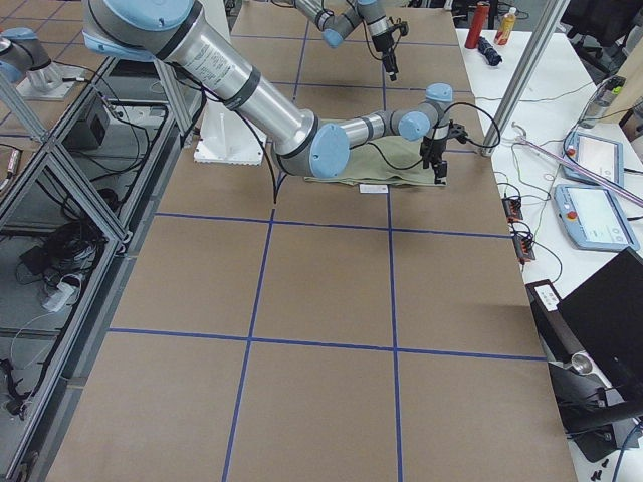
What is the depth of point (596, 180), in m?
1.45
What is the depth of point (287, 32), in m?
1.97
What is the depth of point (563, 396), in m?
0.99
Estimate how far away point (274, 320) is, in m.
1.05
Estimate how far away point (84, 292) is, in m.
1.86
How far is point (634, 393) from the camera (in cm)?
86.7
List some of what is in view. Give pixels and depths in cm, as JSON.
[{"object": "orange drink bottle", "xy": [506, 26], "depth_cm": 204.0}, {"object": "folded dark blue umbrella", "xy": [484, 46], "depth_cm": 203.6}, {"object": "metal reaching stick", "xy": [539, 151], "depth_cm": 160.3}, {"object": "black monitor", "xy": [596, 329], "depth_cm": 90.2}, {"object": "red cylindrical bottle", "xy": [477, 24], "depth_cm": 197.1}]
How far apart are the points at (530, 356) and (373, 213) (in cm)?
62.0
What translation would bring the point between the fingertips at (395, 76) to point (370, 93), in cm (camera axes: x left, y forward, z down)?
7.0, 21.5, -1.5
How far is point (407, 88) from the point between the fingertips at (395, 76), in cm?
25.3
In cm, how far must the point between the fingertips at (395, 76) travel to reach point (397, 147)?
27.7
